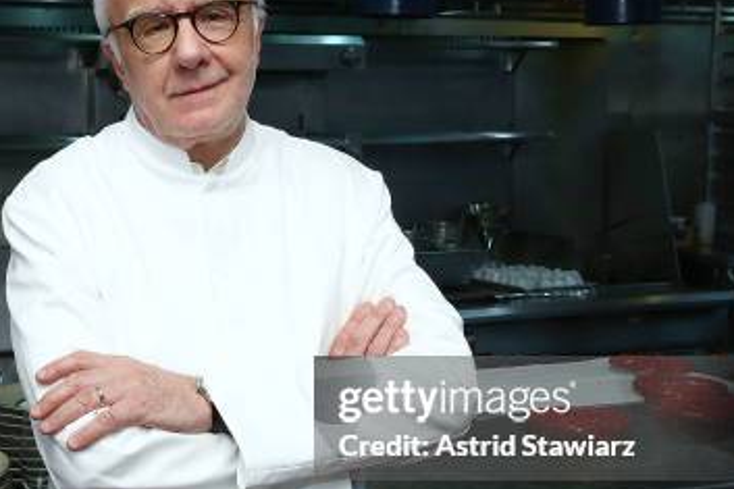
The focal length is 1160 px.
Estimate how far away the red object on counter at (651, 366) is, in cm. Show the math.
Edge pixels: (611, 364), (692, 364)
Real size ~ 17.7 cm
Apparent size = 692 - 611 = 81 px
Depth = focal length * real size / apparent size = 1160 * 17.7 / 81 = 253.5 cm
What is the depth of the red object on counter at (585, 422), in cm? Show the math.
Edge pixels: (529, 422), (630, 422)
Real size ~ 20.2 cm
Apparent size = 630 - 529 = 101 px
Depth = focal length * real size / apparent size = 1160 * 20.2 / 101 = 232.0 cm
